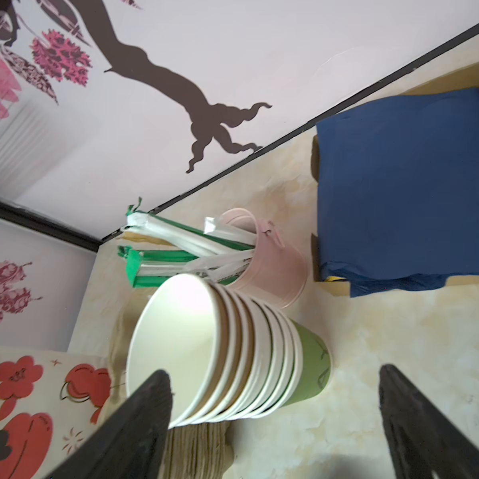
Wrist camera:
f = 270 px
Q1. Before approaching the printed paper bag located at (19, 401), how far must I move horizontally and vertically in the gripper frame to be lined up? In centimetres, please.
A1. Left: 27.8 centimeters, then down: 19.7 centimeters

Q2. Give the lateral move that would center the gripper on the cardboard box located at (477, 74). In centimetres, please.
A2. Right: 22.0 centimeters

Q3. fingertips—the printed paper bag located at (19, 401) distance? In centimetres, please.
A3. 36.1 centimeters

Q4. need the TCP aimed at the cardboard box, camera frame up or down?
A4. Up

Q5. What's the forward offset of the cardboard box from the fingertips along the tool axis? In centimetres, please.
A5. 27.4 centimeters

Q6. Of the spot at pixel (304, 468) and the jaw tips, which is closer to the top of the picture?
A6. The jaw tips

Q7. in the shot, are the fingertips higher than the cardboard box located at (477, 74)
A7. No

